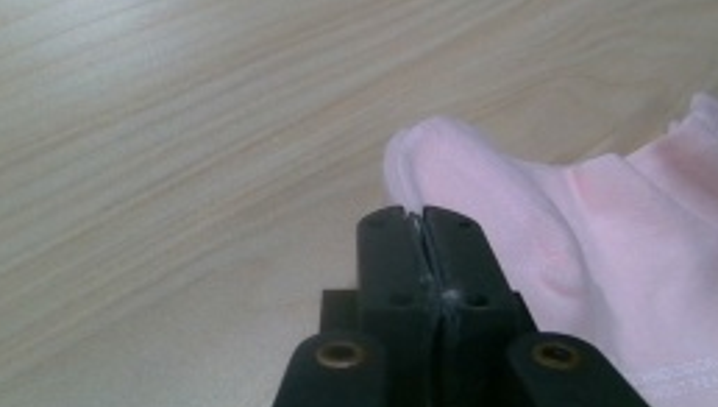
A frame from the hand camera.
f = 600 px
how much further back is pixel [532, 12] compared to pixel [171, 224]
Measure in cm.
7 cm
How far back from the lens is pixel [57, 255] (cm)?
15 cm
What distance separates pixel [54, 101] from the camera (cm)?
17 cm
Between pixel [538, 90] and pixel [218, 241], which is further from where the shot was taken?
pixel [538, 90]
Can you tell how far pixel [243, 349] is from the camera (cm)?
14 cm
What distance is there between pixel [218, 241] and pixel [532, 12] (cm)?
15 cm
